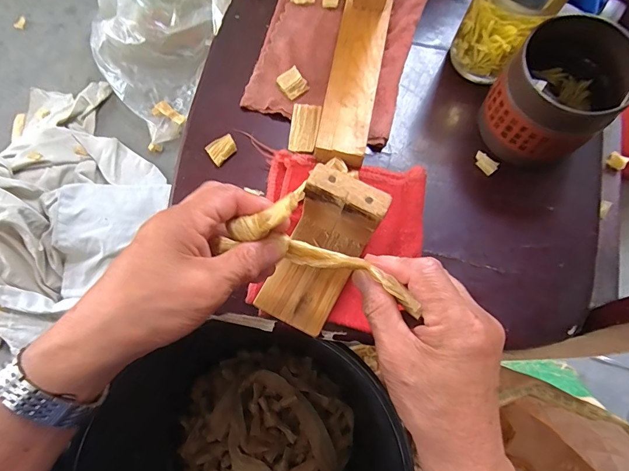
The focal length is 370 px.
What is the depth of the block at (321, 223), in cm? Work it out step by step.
Edges: (356, 178), (283, 322)
Physical span ~ 12.4 cm
Span in the image = sqrt((356 - 283)**2 + (322 - 178)**2) = 161 px
Distance from the camera = focal length * physical span / span in the image = 370 * 12.4 / 161 = 28.5 cm
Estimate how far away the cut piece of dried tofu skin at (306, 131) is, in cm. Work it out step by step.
Edges: (308, 104), (300, 153)
Physical span ~ 4.7 cm
Span in the image = sqrt((308 - 300)**2 + (153 - 104)**2) = 50 px
Distance from the camera = focal length * physical span / span in the image = 370 * 4.7 / 50 = 34.8 cm
